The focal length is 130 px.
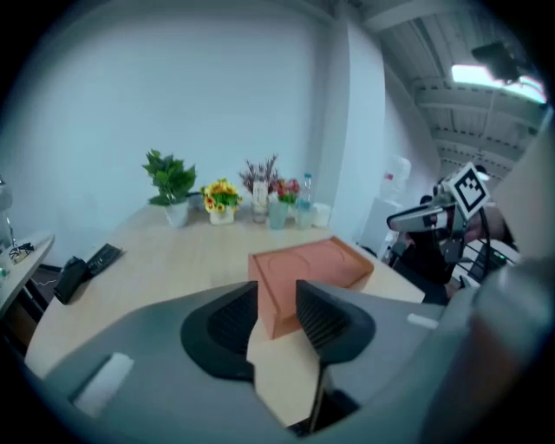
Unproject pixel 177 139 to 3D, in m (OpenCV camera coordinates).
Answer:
(-0.631, -0.513, 0.624)

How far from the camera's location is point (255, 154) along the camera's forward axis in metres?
0.852

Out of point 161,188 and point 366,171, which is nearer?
point 161,188

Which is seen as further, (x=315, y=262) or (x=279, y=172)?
(x=279, y=172)

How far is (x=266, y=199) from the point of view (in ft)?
1.778

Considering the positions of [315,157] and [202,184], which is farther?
[315,157]

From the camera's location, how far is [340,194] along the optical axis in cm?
95.3

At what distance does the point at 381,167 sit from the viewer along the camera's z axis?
1041 millimetres

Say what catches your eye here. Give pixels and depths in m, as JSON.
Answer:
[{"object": "box", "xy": [308, 269], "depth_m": 0.250}]

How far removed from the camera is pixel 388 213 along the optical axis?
43.24 inches

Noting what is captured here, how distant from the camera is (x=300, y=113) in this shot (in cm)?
81.7

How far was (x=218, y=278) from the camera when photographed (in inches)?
11.40

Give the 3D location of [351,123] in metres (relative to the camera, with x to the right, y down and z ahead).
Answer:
(0.537, -0.703, 0.743)

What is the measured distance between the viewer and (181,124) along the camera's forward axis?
59.5 cm

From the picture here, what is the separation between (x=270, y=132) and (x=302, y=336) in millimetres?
1044

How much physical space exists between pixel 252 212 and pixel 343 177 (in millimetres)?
752

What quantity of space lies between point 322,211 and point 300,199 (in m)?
0.113

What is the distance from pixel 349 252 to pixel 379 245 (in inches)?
51.61
